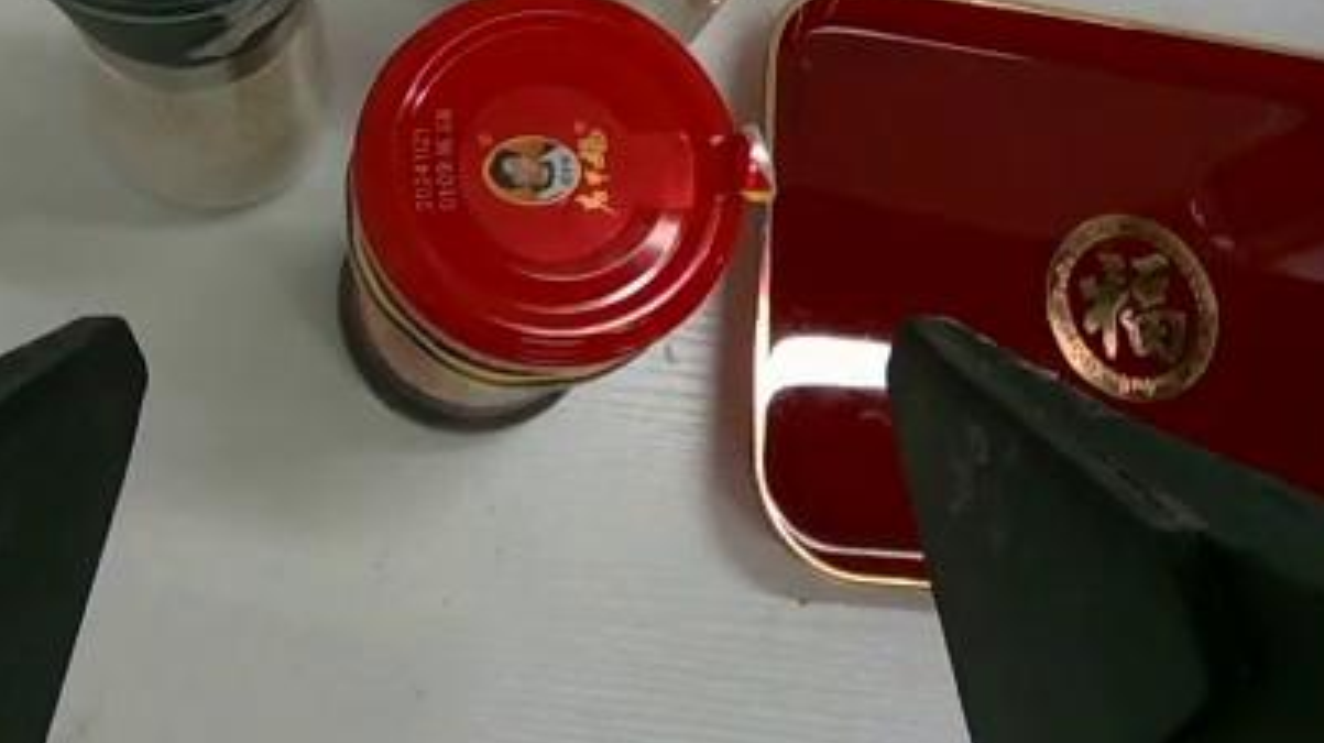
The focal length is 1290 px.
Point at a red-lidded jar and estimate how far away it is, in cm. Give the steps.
Position in the image: (556, 173)
Edges: (395, 54), (640, 353)
Apparent size = √((640 - 395)² + (353 - 54)²) = 387 px
True size ≈ 6.3 cm
Distance = focal length × true size / apparent size = 1290 × 6.3 / 387 = 21.0 cm
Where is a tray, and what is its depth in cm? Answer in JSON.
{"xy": [1216, 229], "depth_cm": 38.7}
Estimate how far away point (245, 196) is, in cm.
33.0
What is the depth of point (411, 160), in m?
0.21
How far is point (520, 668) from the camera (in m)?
0.32
